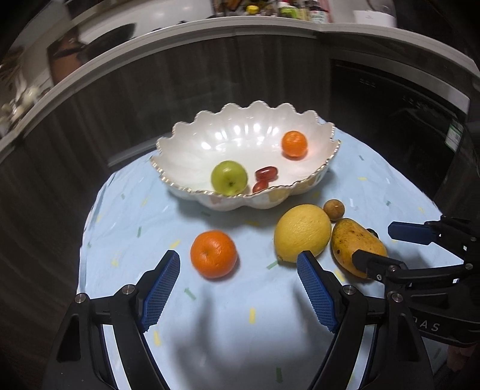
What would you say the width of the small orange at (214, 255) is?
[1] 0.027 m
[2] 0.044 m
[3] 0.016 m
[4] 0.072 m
[2] 0.044 m
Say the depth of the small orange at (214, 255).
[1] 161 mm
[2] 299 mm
[1] 161 mm
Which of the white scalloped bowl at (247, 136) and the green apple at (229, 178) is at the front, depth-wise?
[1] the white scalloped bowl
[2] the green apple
[2] the green apple
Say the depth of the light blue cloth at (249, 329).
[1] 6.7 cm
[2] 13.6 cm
[2] 13.6 cm
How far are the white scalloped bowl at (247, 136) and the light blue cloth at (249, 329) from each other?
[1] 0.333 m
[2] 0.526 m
[1] 0.333 m
